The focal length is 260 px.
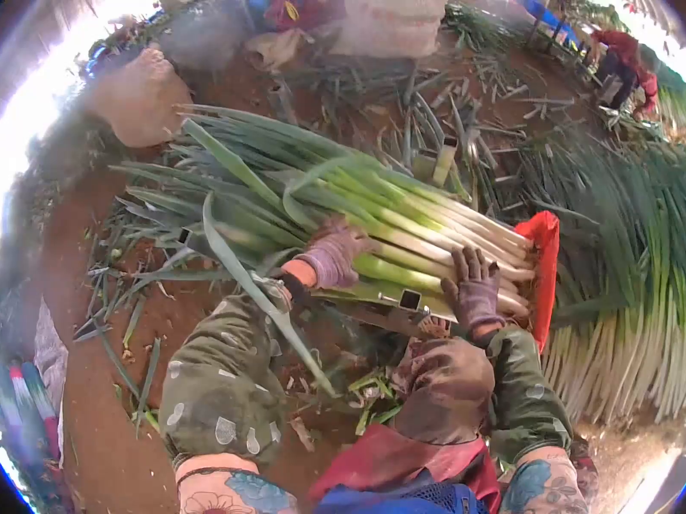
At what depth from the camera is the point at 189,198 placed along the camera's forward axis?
479 millimetres

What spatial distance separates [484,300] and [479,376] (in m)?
0.18

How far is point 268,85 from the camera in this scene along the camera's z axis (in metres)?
1.09

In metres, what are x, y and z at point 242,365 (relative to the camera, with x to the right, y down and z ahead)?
(-0.109, 0.116, 0.251)

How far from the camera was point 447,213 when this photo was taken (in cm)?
51.0

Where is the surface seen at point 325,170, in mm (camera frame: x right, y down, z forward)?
(-36, -171, 503)

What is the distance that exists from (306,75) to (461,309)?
1256mm

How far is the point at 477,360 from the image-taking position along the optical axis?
29.6 cm

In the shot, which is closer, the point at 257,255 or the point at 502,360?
the point at 502,360

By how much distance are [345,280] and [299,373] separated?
467 mm

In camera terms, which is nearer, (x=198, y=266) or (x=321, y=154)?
(x=321, y=154)

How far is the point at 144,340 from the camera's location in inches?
33.19

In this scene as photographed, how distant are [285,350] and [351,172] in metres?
0.55

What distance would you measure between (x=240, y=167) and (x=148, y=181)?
0.30 meters

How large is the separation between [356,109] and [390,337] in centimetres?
89.8

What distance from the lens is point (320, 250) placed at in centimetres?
40.8

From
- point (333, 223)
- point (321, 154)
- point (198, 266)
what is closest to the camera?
point (333, 223)

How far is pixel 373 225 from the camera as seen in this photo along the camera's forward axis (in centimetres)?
48.8

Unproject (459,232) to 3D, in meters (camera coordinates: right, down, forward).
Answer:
(0.235, -0.050, 0.497)

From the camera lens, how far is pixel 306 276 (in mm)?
365

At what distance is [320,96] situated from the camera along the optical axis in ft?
3.37

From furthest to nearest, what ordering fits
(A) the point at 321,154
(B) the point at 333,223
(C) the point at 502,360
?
(A) the point at 321,154 > (B) the point at 333,223 > (C) the point at 502,360
